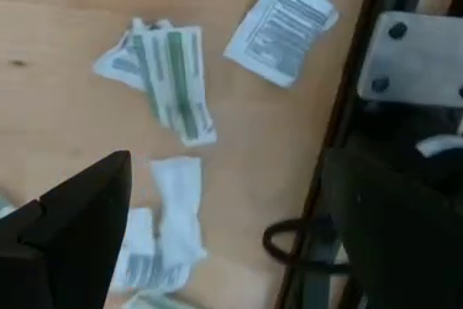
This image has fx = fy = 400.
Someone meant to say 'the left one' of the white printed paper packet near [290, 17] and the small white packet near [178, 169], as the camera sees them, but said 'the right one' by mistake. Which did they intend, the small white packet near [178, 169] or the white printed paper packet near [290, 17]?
the small white packet
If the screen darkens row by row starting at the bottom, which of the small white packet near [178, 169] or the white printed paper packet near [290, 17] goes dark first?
the small white packet
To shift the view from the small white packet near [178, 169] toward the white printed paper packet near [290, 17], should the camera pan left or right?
right
